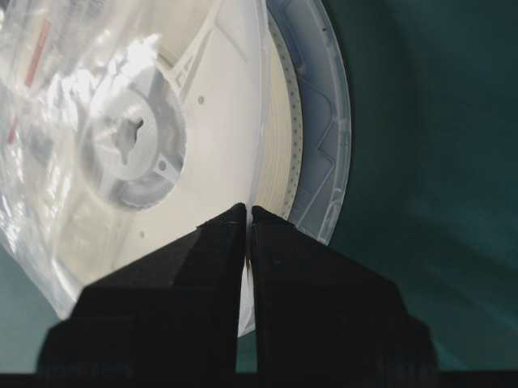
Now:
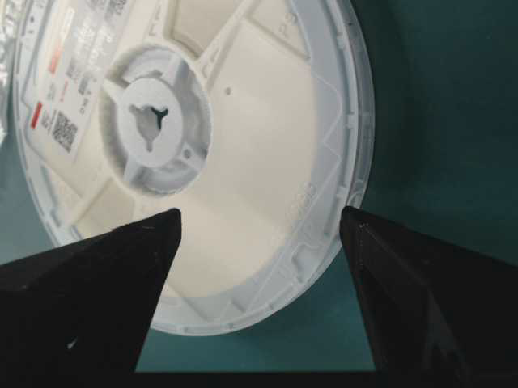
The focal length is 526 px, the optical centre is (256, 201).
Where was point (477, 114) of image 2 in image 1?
out of view
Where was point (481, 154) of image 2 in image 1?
out of view
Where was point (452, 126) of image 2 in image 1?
out of view
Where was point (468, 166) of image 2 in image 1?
out of view
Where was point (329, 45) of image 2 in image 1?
out of view
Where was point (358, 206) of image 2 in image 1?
moved
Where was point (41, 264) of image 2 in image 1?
on the gripper
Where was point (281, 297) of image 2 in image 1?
out of view
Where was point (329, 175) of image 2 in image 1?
moved
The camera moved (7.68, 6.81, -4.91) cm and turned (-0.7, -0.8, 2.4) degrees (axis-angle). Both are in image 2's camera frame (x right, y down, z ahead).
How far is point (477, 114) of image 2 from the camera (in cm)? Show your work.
Match in image 1: out of view, so can't triangulate
Depth by eye ≈ 14.6 cm
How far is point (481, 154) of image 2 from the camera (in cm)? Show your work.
Match in image 1: out of view, so can't triangulate
Depth by eye ≈ 14.7 cm
